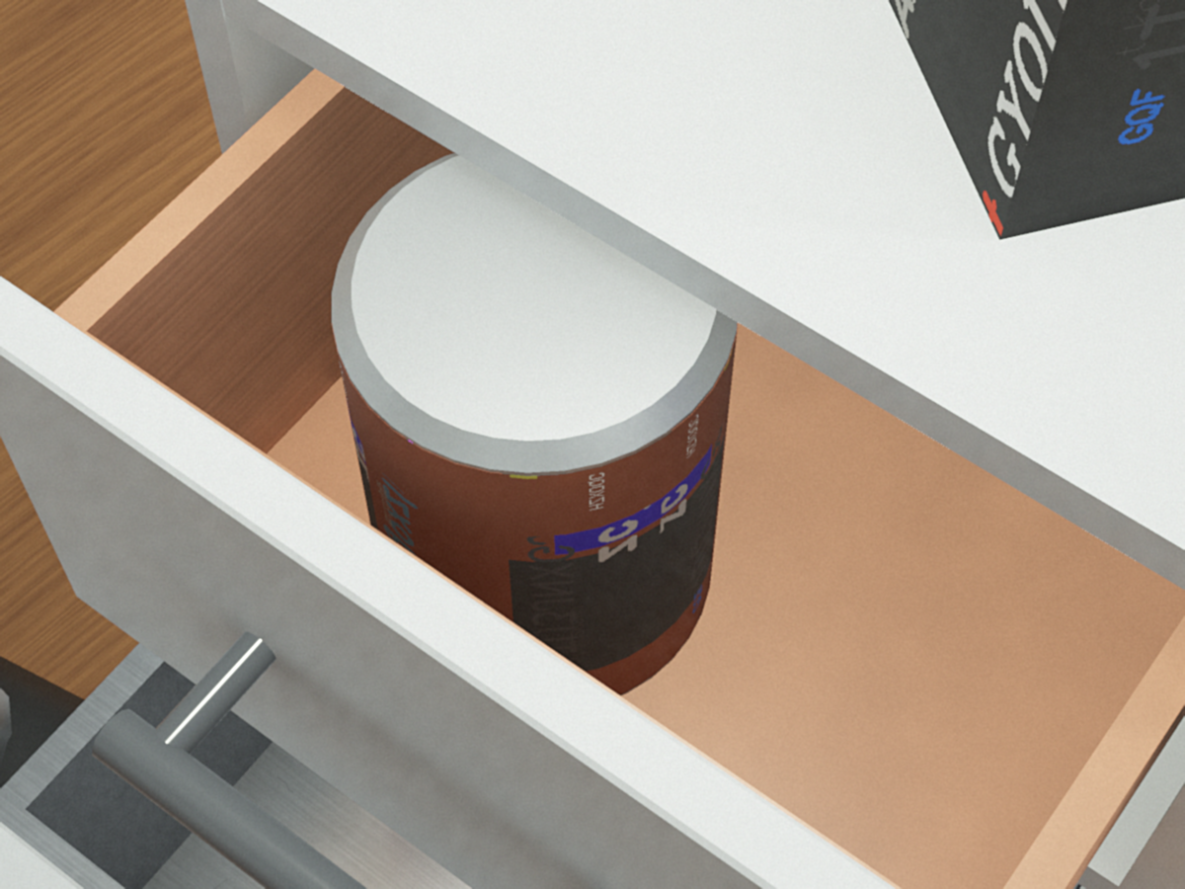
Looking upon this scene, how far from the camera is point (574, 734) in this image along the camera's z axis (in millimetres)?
323

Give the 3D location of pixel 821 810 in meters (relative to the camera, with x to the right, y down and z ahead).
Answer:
(0.048, 0.077, 0.433)

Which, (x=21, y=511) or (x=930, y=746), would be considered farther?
(x=21, y=511)

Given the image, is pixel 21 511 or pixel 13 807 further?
pixel 21 511

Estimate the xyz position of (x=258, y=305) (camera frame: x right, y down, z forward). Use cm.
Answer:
(-7.1, -3.0, 43.8)

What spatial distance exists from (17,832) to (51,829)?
0.02 m

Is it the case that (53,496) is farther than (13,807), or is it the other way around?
(13,807)

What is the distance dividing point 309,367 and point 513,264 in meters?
0.12

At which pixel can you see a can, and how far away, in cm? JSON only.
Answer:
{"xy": [535, 416], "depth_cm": 35.4}

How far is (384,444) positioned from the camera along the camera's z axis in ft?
1.21

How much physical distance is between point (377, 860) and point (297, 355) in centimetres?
16.4

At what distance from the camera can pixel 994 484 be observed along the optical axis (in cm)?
47.4

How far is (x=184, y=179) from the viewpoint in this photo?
3.342 feet

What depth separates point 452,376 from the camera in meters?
0.36

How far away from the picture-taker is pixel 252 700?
1.403ft

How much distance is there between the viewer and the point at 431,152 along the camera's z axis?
467 mm

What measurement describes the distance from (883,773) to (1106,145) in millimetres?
156

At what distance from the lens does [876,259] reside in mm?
355
